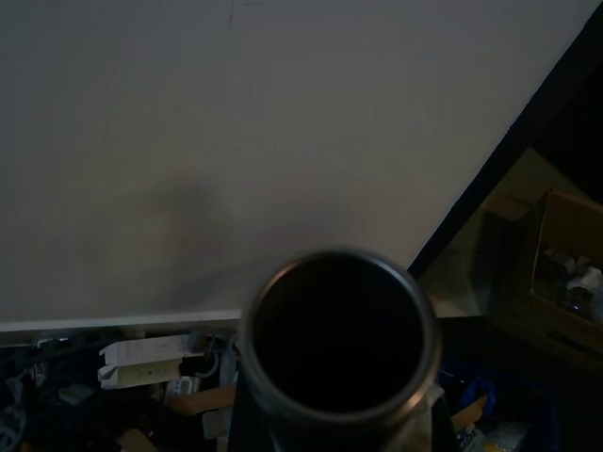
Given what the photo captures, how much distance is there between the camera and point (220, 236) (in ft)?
1.51

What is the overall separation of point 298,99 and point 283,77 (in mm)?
23

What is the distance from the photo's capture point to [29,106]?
0.28 m

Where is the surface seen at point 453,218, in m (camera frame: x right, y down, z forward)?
(0.187, -0.013, 0.469)

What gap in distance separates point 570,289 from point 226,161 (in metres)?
0.84

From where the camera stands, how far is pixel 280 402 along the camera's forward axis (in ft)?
0.22

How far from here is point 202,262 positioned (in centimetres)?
50.9

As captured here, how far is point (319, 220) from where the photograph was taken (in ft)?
1.49

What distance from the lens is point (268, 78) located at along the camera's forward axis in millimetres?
280

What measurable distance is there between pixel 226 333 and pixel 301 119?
20.62 inches

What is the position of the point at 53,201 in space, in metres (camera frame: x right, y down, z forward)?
(-0.251, -0.029, 0.371)

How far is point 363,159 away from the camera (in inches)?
14.45

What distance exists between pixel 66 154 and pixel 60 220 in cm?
10.7

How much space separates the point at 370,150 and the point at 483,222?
71.0 centimetres

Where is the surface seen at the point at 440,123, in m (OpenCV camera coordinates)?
(0.123, -0.095, 0.337)

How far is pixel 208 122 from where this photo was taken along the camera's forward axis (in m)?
0.31

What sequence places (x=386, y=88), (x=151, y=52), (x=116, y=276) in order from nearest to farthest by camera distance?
1. (x=151, y=52)
2. (x=386, y=88)
3. (x=116, y=276)

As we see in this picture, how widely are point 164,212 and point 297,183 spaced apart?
0.15 metres

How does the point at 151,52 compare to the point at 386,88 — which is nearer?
the point at 151,52

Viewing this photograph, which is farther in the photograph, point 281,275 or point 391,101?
point 391,101

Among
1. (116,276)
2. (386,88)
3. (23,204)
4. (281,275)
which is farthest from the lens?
(116,276)

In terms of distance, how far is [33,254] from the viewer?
44.6 centimetres

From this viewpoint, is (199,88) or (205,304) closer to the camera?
(199,88)
